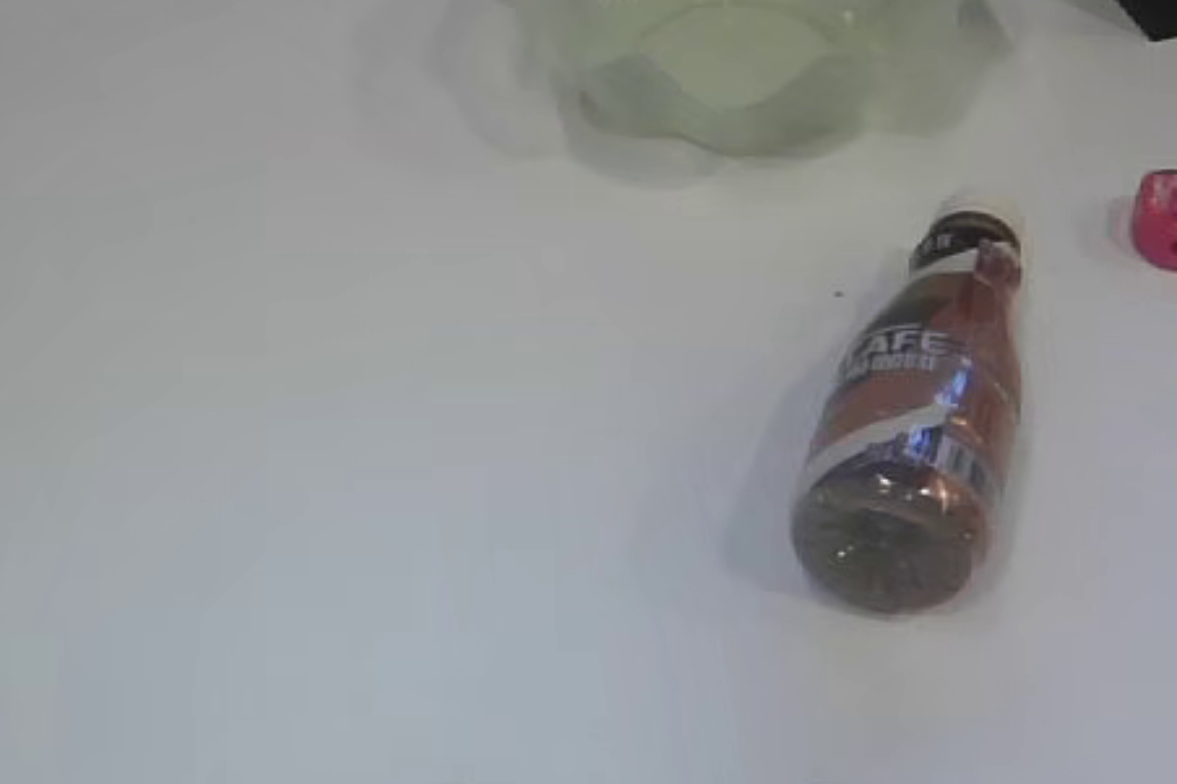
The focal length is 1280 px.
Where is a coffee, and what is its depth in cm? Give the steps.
Position in the image: (912, 436)
Endpoints: (834, 388), (1014, 439)
Size in pixels = √((1014 - 834)² + (439 - 388)²) = 187 px
True size ≈ 5.5 cm
Distance from the camera = focal length · true size / size in pixels = 1280 · 5.5 / 187 = 37.6 cm
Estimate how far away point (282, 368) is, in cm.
48.8
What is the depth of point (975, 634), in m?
0.393
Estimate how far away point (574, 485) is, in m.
0.442
